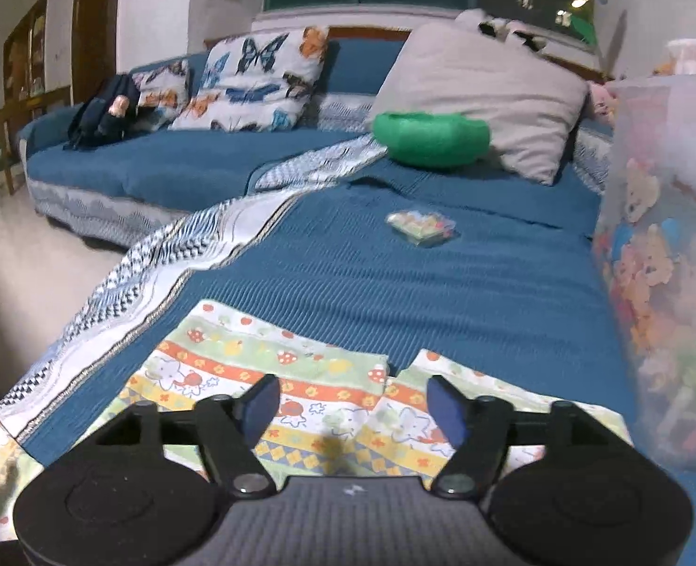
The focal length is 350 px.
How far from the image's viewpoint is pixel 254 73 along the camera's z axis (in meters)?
1.132

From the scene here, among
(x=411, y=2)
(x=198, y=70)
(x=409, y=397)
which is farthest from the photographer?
(x=411, y=2)

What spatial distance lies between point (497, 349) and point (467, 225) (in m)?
0.235

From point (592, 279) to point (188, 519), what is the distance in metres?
0.440

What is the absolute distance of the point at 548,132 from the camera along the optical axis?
0.738 metres

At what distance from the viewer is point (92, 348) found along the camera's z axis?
237 mm

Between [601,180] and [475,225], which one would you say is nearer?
[475,225]

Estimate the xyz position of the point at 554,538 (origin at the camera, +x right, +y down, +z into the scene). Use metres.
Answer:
(0.031, 0.038, 0.035)

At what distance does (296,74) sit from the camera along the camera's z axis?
43.00 inches

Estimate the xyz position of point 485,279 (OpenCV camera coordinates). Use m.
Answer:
(0.135, -0.004, 0.327)

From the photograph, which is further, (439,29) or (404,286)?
(439,29)

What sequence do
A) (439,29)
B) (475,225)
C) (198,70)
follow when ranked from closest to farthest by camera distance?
(475,225) < (439,29) < (198,70)

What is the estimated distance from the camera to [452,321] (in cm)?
26.9

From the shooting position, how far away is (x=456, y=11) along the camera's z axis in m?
1.376

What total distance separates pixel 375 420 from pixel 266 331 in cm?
10.8

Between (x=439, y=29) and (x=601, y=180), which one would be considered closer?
(x=601, y=180)

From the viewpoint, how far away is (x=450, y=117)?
2.716ft

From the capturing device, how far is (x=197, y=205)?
0.723 metres

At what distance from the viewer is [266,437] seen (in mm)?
183

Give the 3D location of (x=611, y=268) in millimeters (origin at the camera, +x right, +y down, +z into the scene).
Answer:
(303, -20, 318)

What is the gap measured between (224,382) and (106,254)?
3.691 ft

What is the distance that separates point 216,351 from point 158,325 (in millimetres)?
72

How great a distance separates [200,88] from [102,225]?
74.6 cm
